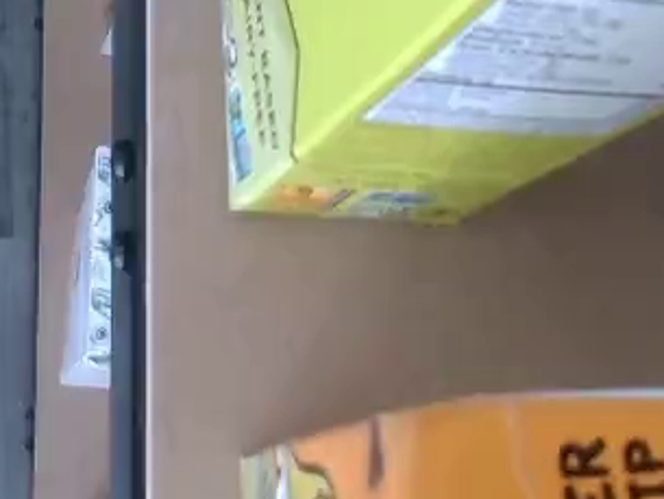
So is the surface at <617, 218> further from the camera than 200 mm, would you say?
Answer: yes
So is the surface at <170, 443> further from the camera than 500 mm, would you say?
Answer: no
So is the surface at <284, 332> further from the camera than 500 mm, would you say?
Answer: no
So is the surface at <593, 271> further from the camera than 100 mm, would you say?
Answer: yes
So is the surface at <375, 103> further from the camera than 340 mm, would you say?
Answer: no
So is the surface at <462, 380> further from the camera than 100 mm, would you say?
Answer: yes
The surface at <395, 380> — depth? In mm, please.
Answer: 269 mm
